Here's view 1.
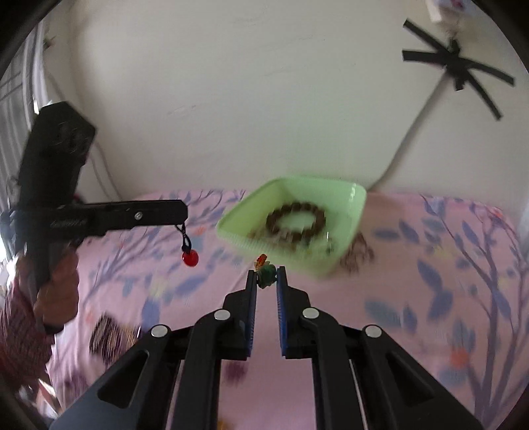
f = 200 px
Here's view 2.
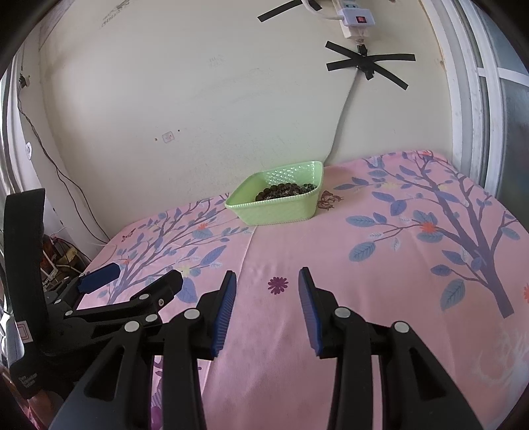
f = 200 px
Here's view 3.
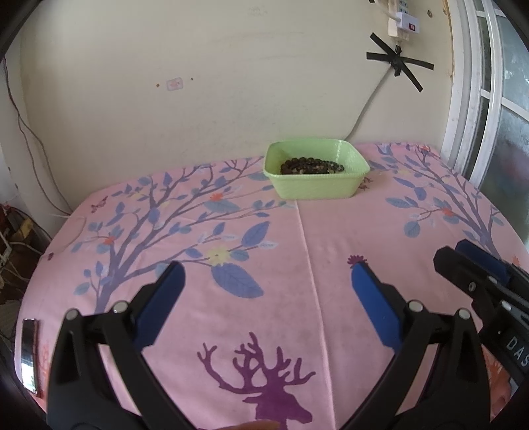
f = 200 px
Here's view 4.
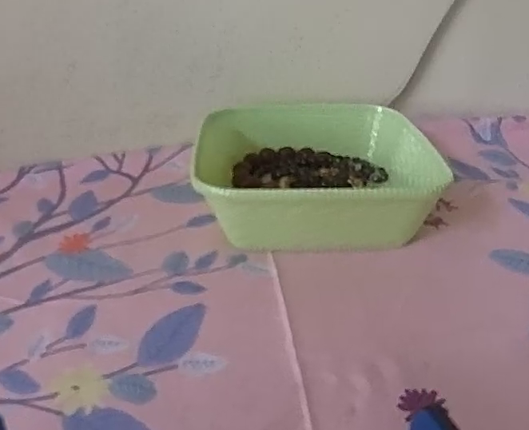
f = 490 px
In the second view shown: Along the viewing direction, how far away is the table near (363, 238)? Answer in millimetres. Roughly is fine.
around 253 mm
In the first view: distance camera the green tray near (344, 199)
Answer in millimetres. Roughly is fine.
around 298 mm
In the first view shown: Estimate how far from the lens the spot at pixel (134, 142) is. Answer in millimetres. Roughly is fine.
around 474 mm
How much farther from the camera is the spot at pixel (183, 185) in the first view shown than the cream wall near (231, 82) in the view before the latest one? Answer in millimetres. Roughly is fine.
165 mm
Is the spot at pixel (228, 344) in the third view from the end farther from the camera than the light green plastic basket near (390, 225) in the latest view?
no
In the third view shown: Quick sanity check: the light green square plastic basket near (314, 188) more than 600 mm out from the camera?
no
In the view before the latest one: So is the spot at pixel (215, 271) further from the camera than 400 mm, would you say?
no
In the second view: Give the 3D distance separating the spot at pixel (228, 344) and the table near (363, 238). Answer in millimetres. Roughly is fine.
around 215 mm
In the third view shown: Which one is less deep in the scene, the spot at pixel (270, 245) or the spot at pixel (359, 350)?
the spot at pixel (359, 350)
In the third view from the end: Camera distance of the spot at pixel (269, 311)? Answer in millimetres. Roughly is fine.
around 212 mm
